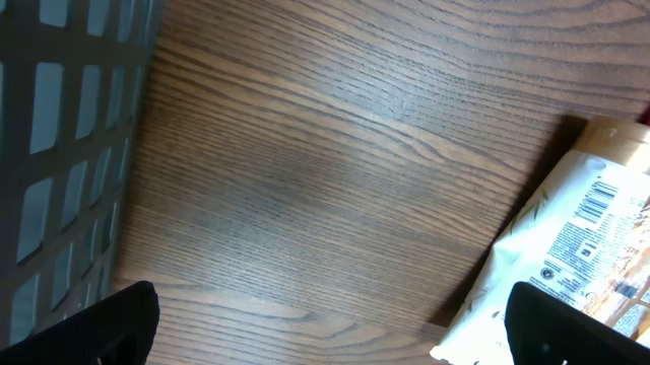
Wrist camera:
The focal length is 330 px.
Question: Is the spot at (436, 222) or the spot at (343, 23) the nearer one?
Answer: the spot at (343, 23)

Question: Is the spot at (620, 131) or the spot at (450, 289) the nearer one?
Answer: the spot at (620, 131)

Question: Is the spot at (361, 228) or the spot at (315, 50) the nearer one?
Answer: the spot at (315, 50)

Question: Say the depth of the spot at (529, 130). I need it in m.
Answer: 0.234 m

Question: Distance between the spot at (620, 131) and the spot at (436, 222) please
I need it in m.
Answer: 0.126 m

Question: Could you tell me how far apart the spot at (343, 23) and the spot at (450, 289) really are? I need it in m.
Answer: 0.216 m

